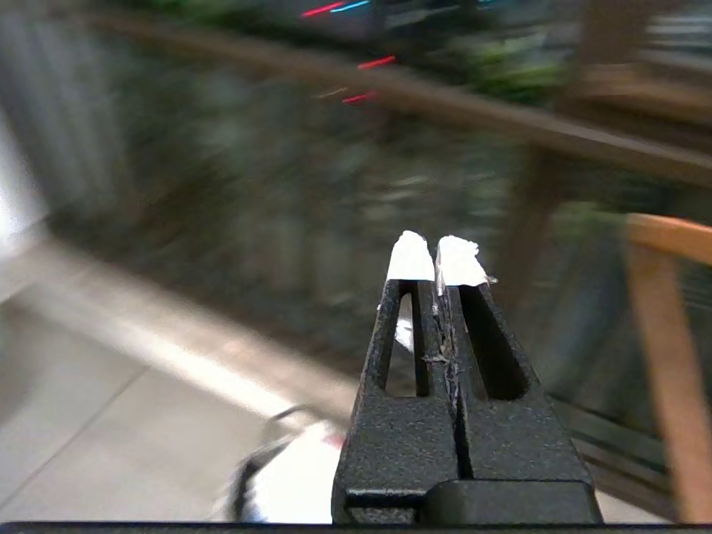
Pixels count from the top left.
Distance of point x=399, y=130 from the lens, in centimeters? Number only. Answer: 81.0
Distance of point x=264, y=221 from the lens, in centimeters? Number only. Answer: 112.4
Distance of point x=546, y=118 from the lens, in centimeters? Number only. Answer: 66.0
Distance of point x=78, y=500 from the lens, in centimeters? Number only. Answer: 135.8
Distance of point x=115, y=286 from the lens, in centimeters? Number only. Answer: 157.4
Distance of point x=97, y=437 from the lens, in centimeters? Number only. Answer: 149.5
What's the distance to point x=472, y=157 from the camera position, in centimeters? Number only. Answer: 77.9
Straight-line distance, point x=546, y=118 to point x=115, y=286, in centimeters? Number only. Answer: 139.9
